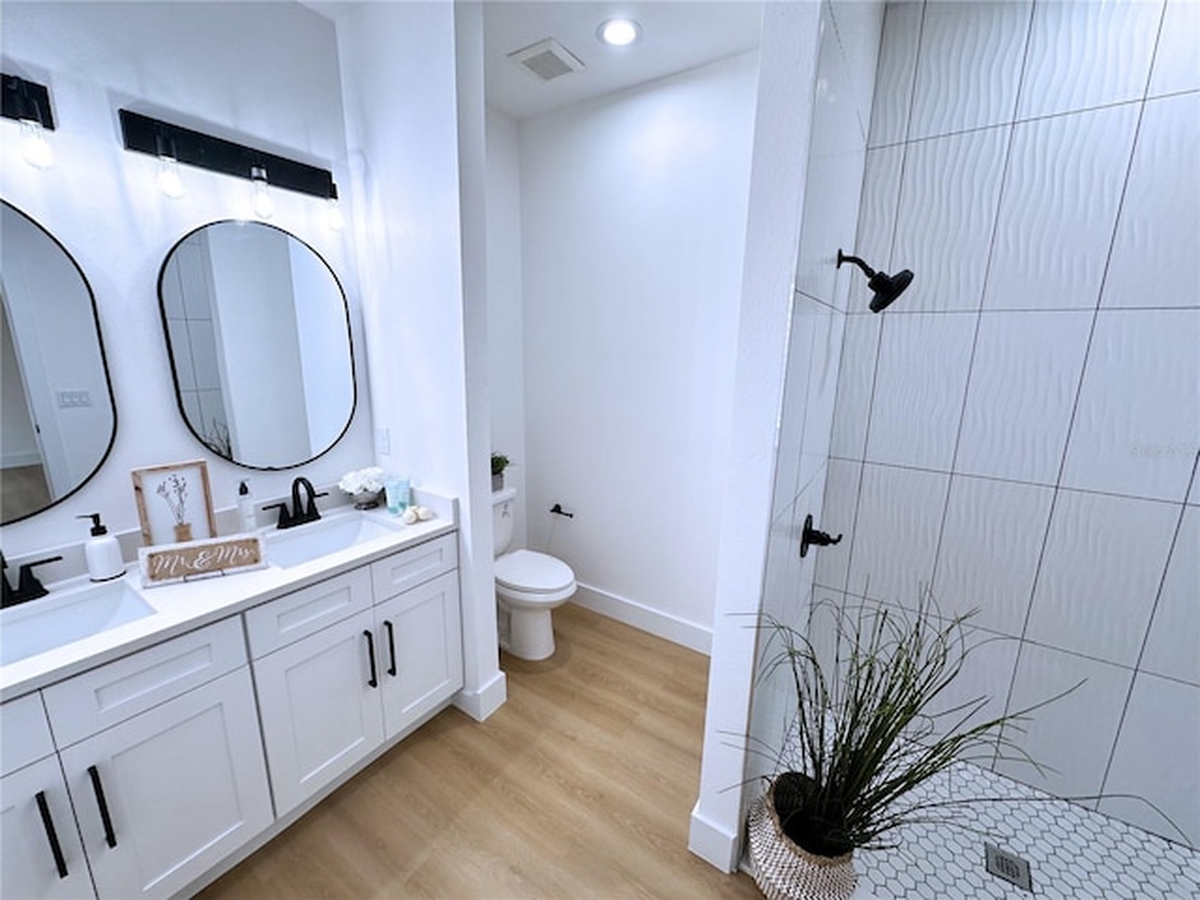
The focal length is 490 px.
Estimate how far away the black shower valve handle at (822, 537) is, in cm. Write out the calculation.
Opposite edges: (800, 536), (842, 536)
Physical size ≈ 12.8 cm
Size in the image = 842 - 800 = 42 px
Distance from the camera = focal length × physical size / size in the image = 490 × 12.8 / 42 = 149.3 cm
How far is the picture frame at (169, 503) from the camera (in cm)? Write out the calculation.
Opposite edges: (166, 464), (179, 541)
Physical size ≈ 24.3 cm
Size in the image = √((179 - 166)² + (541 - 464)²) = 78 px
Distance from the camera = focal length × physical size / size in the image = 490 × 24.3 / 78 = 152.7 cm
